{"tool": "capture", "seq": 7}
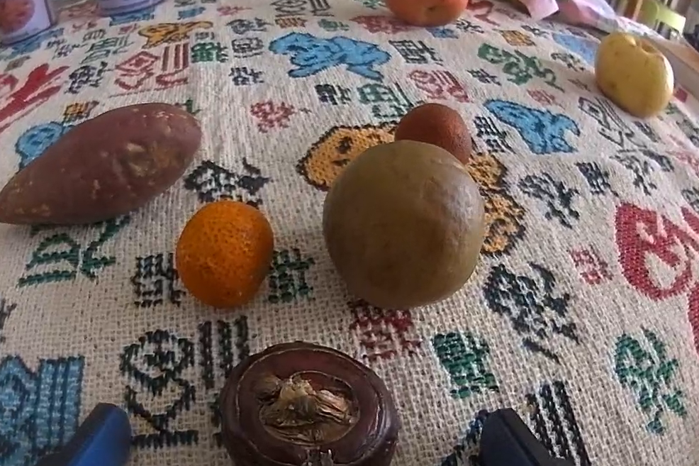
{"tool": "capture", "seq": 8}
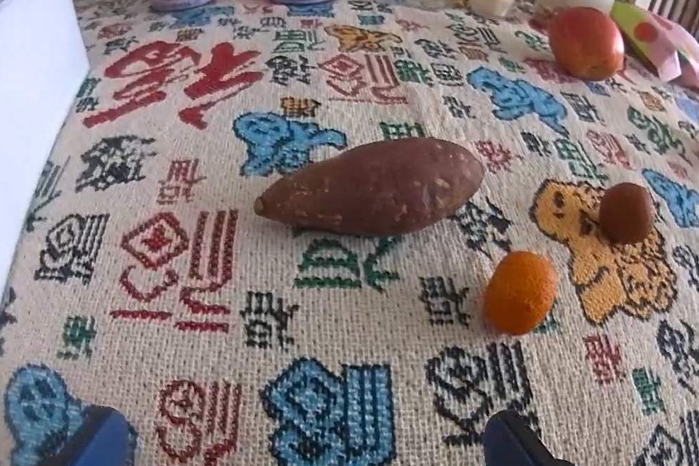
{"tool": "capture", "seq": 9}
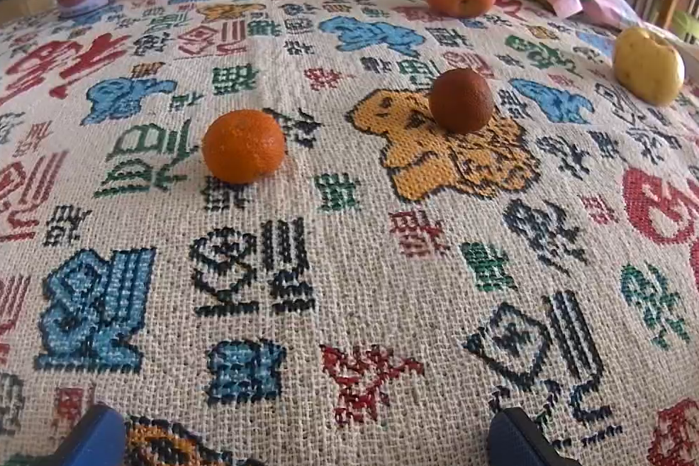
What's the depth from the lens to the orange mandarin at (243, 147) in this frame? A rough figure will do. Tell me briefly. 154 millimeters, roughly.
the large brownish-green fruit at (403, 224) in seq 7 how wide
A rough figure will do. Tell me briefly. 45 millimeters wide.
